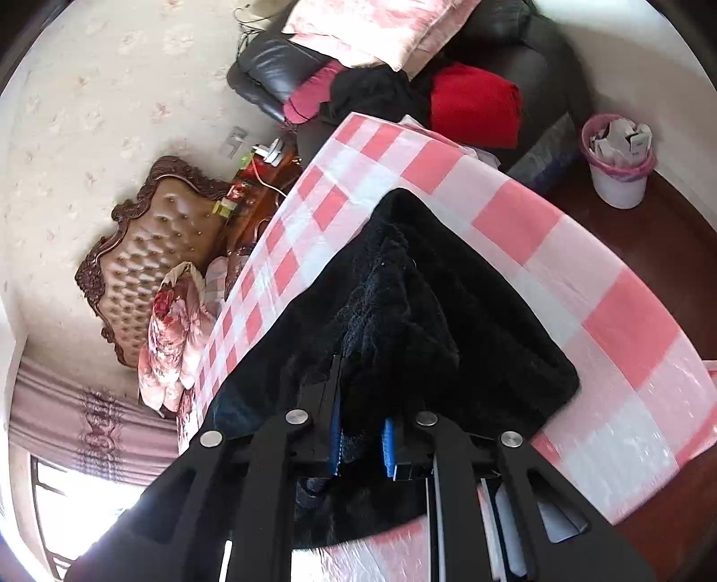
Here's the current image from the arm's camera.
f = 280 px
the point at [240, 154] range from camera	49.7 inches
which nearer the point at [239, 77] or the point at [199, 109]	The point at [239, 77]
the point at [458, 330] z distance from camera	6.1 inches
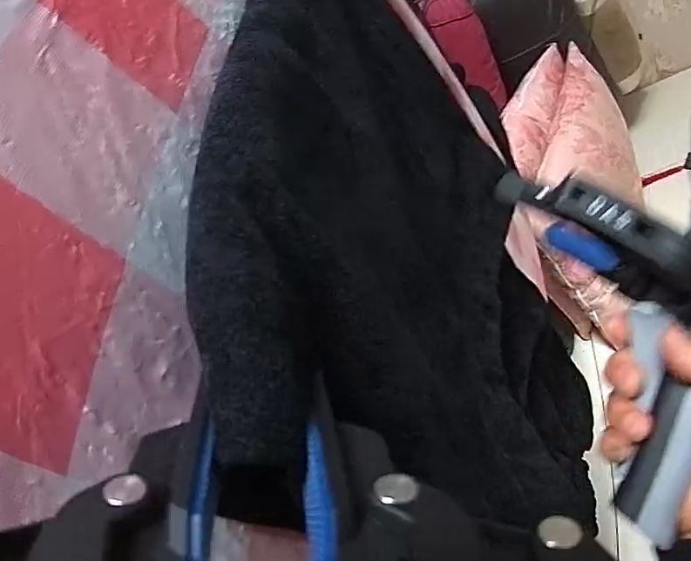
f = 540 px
the point at [16, 513] range from camera	3.4 inches
which nearer the point at [571, 280] or the point at [647, 10]	The point at [571, 280]
the point at [345, 445] z distance from camera	3.6 inches
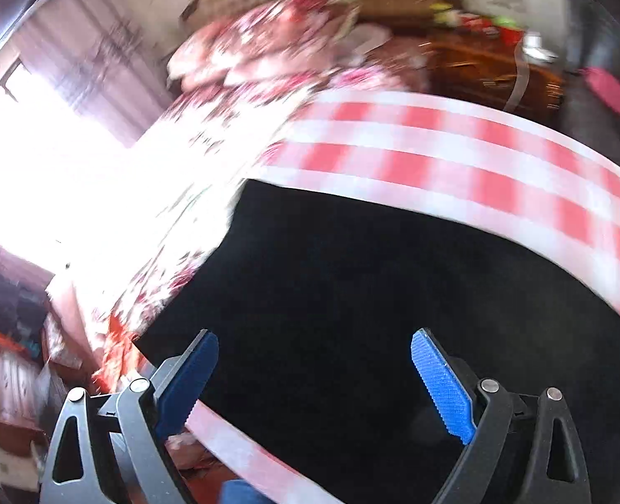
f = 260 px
the point at [336, 324] range from camera	9.6 inches
which nearer the point at [270, 90] or the point at [161, 297]	The point at [161, 297]
the point at [368, 87] z distance from camera	29.8 inches
